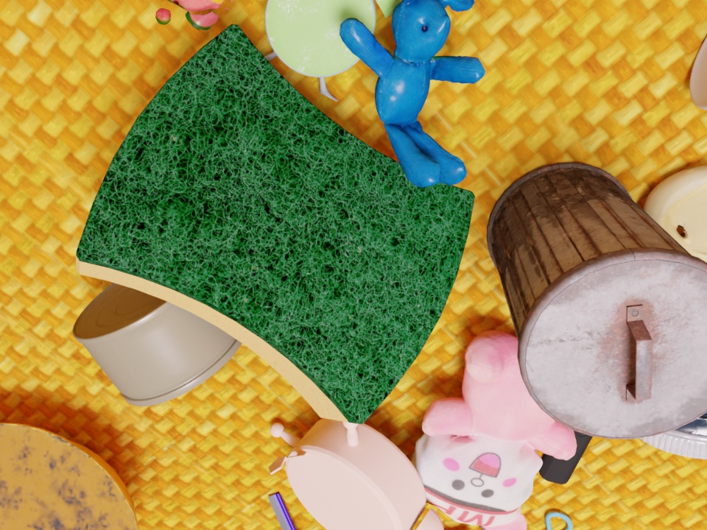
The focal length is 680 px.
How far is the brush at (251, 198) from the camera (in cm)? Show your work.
Edges: (125, 135), (438, 322)
Physical size parallel to the image plane ≈ 26.7 cm
Apparent size = √((438 - 125)² + (322 - 135)²) = 365 px
Distance from the camera = focal length × physical size / apparent size = 680 × 26.7 / 365 = 49.7 cm
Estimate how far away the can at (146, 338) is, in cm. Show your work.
Edges: (111, 284), (196, 387)
Physical size parallel to the image plane ≈ 11.2 cm
Apparent size = √((196 - 111)² + (387 - 284)²) = 134 px
Distance from the camera = focal length × physical size / apparent size = 680 × 11.2 / 134 = 56.8 cm
